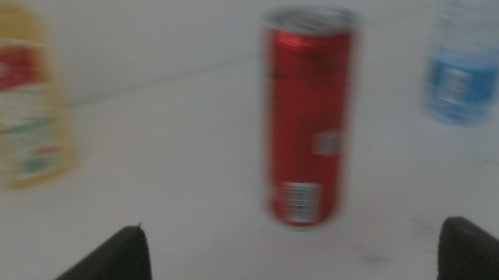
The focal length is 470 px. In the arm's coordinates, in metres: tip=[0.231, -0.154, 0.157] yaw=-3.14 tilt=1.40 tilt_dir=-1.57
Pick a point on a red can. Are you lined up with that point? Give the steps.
Red can: at (312, 31)
Where the gripper would land if it went straight down: below the image
Error right in the image ~ 0.018 m
Error up in the image ~ 0.171 m
Image right, in the arm's axes = (cos(yaw), sin(yaw)) = (cos(-3.14), sin(-3.14)) = (-1.000, -0.002)
Image up, in the arm's axes = (-sin(yaw), cos(yaw)) = (0.002, -1.000)
Move = error right * image right + error up * image up = 0.018 * (-1.000, -0.002) + 0.171 * (0.002, -1.000) = (-0.018, -0.171) m
New position = tip + move = (0.231, -0.154) + (-0.018, -0.171) = (0.213, -0.325) m
Distance to move = sqrt((-0.018)**2 + (-0.171)**2) = 0.172 m
Lined up (within 0.02 m)? 0.172 >= 0.02, so no
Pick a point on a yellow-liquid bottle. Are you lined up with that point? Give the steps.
Yellow-liquid bottle: at (7, 64)
Where the gripper would land if it went straight down: below the image
Error right in the image ~ -0.193 m
Error up in the image ~ 0.233 m
Image right, in the arm's axes = (cos(yaw), sin(yaw)) = (cos(-3.14), sin(-3.14)) = (-1.000, -0.002)
Image up, in the arm's axes = (-sin(yaw), cos(yaw)) = (0.002, -1.000)
Move = error right * image right + error up * image up = -0.193 * (-1.000, -0.002) + 0.233 * (0.002, -1.000) = (0.193, -0.233) m
New position = tip + move = (0.231, -0.154) + (0.193, -0.233) = (0.424, -0.387) m
Distance to move = sqrt(0.193**2 + (-0.233)**2) = 0.303 m
Lined up (within 0.02 m)? 0.303 >= 0.02, so no
